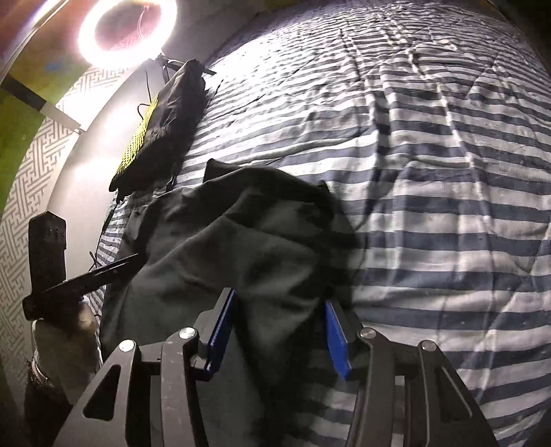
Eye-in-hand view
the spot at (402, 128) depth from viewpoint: 11.7cm
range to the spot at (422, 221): 9.7cm
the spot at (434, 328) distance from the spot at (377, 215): 7.4cm
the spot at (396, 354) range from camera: 6.5cm
